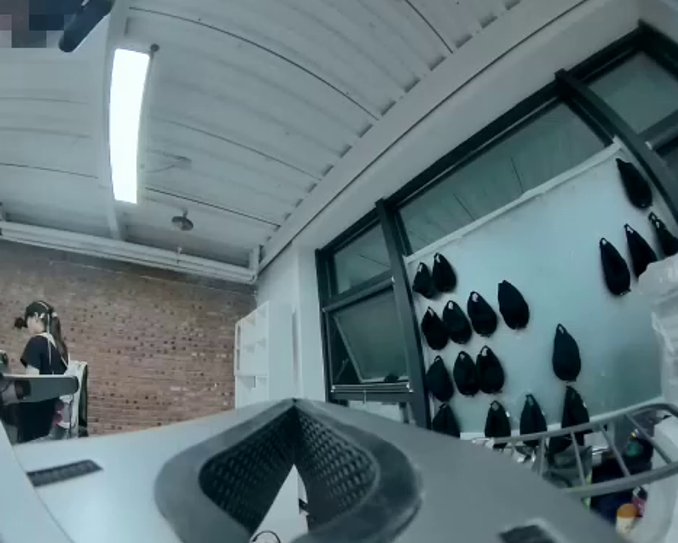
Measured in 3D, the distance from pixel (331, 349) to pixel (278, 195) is 5.3ft.
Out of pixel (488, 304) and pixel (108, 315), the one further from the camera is pixel (108, 315).
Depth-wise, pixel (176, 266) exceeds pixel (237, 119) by 2.8ft.
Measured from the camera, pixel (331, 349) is 6.7ft away.
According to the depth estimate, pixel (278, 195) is 7.0ft from the camera.
